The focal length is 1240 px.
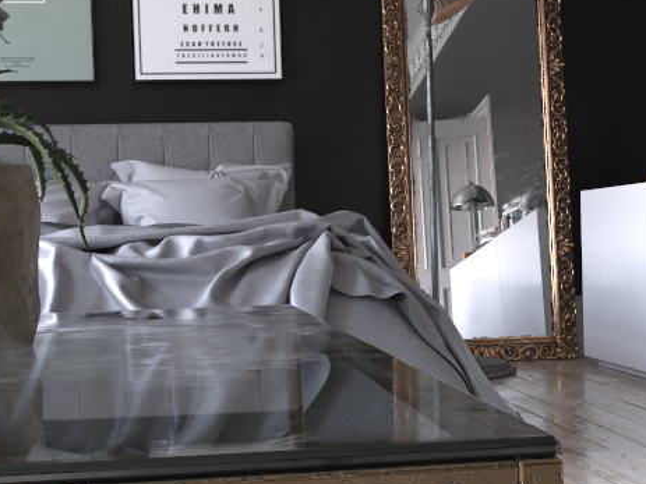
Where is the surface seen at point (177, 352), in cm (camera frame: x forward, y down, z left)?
(120, 11, 14)

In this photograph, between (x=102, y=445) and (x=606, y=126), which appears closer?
(x=102, y=445)

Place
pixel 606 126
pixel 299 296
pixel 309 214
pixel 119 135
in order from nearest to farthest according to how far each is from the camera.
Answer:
1. pixel 299 296
2. pixel 309 214
3. pixel 119 135
4. pixel 606 126

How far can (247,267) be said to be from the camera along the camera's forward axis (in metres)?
3.91

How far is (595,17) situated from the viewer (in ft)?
22.4

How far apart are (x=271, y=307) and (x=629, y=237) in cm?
391

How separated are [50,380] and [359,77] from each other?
5778 mm

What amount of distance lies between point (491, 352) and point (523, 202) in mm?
822

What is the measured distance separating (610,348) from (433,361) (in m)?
2.33

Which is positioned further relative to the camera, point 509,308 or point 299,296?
point 509,308

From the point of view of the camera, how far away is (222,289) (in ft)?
12.5

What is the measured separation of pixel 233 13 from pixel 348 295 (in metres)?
3.02

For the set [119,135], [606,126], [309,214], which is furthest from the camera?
[606,126]

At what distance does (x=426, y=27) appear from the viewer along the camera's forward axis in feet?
19.8

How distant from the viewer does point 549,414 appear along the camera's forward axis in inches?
179

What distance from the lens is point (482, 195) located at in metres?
6.60

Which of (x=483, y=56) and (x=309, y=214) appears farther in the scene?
(x=483, y=56)

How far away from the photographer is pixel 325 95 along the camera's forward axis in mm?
6638

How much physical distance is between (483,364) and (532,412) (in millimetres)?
1194

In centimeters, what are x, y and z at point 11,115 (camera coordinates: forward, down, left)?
(131, -13, 32)

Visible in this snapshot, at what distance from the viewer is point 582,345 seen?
6.76 metres

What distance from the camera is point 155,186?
5918 mm

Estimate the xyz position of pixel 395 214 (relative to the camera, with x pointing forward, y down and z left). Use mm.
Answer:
(6510, -146, -383)
